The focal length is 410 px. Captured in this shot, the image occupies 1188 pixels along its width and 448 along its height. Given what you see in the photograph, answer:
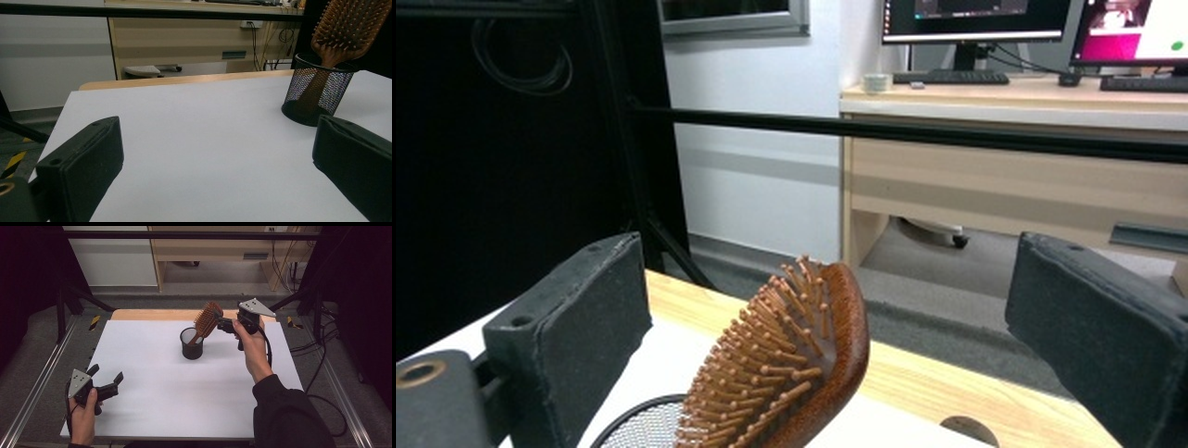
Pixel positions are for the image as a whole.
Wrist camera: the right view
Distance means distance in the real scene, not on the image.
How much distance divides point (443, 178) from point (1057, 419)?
1.484m

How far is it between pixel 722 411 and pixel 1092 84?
151.1 centimetres

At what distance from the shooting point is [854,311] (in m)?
0.161

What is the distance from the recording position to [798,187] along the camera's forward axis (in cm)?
153.2

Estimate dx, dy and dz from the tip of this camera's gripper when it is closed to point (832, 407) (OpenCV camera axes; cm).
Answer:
(0.6, 5.9, 3.1)

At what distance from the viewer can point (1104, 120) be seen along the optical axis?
99.1 centimetres

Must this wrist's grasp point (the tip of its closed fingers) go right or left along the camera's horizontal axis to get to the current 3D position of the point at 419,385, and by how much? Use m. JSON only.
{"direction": "left", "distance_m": 0.058}

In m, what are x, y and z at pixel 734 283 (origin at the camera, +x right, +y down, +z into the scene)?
(-0.234, 0.248, 1.700)

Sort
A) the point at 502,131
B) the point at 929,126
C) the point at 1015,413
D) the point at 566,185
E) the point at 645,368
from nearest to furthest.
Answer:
the point at 1015,413 → the point at 645,368 → the point at 929,126 → the point at 502,131 → the point at 566,185

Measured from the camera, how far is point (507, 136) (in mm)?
1261

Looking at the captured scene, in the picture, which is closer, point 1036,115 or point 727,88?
point 1036,115

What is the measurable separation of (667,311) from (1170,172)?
1.243 meters

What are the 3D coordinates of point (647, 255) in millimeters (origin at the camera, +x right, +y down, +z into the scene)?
(-567, 124, 1602)

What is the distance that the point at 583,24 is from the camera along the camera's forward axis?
4.258 ft

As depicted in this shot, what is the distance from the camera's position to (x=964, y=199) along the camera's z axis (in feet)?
4.267

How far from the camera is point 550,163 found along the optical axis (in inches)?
54.69

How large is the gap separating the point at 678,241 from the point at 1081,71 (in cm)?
152.6

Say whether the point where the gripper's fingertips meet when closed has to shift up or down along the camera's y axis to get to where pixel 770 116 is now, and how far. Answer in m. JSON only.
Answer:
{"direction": "up", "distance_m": 0.303}

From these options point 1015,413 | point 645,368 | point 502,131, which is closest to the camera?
point 1015,413

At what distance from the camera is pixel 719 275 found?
175.1cm

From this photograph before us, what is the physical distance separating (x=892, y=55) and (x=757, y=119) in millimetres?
906

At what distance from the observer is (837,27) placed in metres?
1.228

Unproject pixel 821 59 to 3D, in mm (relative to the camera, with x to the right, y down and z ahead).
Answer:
(95, -523, 1286)

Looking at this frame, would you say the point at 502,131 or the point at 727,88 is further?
the point at 727,88

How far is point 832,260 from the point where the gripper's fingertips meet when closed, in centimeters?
150.2

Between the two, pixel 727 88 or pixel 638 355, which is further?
pixel 727 88

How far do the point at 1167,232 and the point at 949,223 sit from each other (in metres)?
0.549
